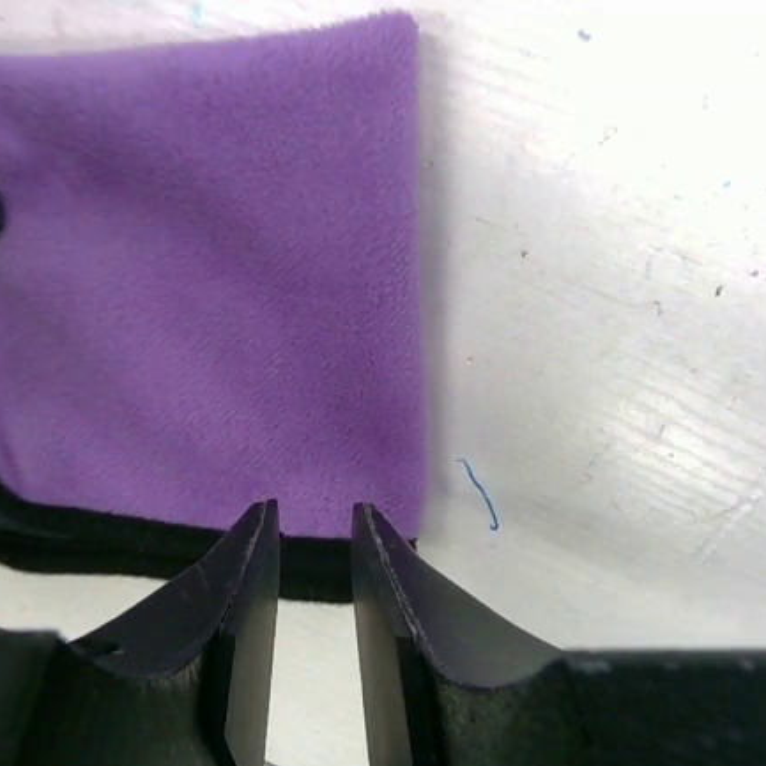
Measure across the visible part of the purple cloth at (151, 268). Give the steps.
Actual size ≈ 12.5 cm
Endpoints: (146, 49), (157, 519)
Apparent size = √((157 - 146)² + (519 - 49)²) = 470 px
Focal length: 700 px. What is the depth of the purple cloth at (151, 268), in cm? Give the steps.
Distance = focal length · actual size / apparent size = 700 · 12.5 / 470 = 18.6 cm
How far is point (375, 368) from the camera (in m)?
0.18
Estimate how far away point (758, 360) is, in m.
0.17
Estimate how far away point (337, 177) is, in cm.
16.5
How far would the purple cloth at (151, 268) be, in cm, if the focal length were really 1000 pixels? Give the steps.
Distance = focal length · actual size / apparent size = 1000 · 12.5 / 470 = 26.6 cm
